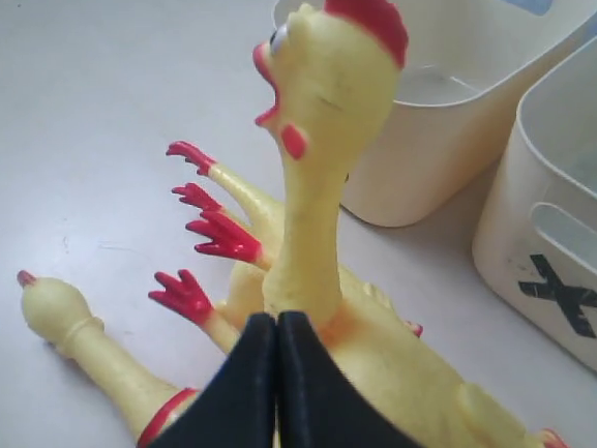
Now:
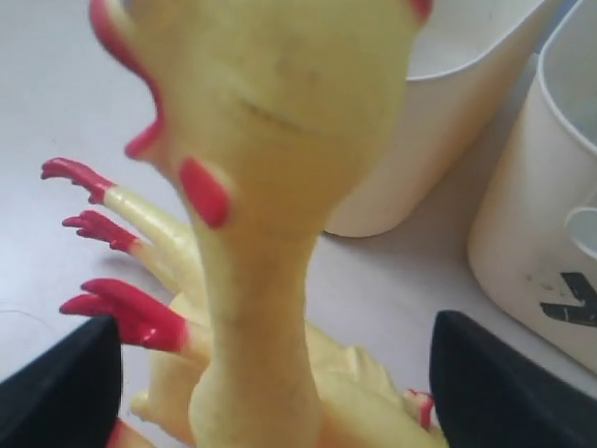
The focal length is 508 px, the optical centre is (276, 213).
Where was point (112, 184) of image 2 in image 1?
[214, 162]
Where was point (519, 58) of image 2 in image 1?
[518, 99]
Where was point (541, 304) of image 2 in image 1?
[519, 283]
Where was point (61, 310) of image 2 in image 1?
[186, 228]
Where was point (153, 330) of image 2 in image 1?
[241, 246]
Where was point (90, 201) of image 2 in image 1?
[198, 173]
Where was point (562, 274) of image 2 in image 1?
[530, 256]
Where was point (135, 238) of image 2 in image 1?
[220, 206]
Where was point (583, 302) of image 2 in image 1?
[545, 279]
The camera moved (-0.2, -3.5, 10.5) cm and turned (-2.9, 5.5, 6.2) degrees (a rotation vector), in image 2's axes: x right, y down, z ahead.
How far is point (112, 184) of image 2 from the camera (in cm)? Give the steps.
Match in image 1: (214, 162)
Lens distortion: small
Corrected for the turn = (214, 162) rotated by (2.9, -5.5, -6.2) degrees = (157, 145)
Shift in x = 157 - 112 = 45 px
Pixels from centre = 157 - 276 = -119 px
Depth = (focal length × move right - pixels from centre × move ahead) / shift = (508 × (-0.2) - (-119) × 10.5) / 45 = (-101.6 - (-1249.5)) / 45 = 1147.9 / 45 = 25.5 cm
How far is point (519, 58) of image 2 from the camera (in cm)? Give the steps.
Match in image 1: (518, 99)
Lens distortion: small
Corrected for the turn = (518, 99) rotated by (2.9, -5.5, -6.2) degrees = (449, 54)
Shift in x = 449 - 519 = -70 px
Pixels from centre = 449 - 276 = 173 px
Depth = (focal length × move right - pixels from centre × move ahead) / shift = (508 × (-0.2) - 173 × 10.5) / (-70) = (-101.6 - 1816.5) / (-70) = -1918.1 / (-70) = 27.4 cm
